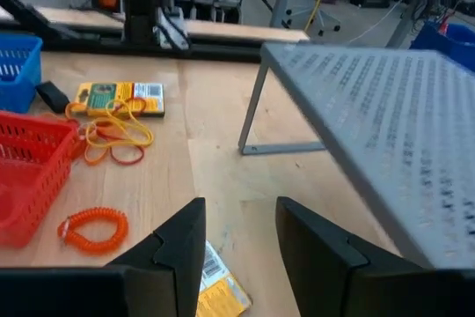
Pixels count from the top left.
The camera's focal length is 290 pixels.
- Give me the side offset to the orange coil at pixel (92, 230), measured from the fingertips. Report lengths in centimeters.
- Left: 11.9cm
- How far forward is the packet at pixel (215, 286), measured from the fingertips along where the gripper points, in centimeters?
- 8.1cm
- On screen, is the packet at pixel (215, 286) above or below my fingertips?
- Below
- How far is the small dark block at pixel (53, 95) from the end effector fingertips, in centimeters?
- 34.1cm
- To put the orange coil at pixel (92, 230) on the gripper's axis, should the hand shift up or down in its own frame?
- Down
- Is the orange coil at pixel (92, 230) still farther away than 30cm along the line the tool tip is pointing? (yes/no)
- No
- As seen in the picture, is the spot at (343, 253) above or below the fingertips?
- Below
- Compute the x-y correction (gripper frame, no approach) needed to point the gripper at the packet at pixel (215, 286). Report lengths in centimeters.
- Left: 0.8cm, then down: 11.8cm
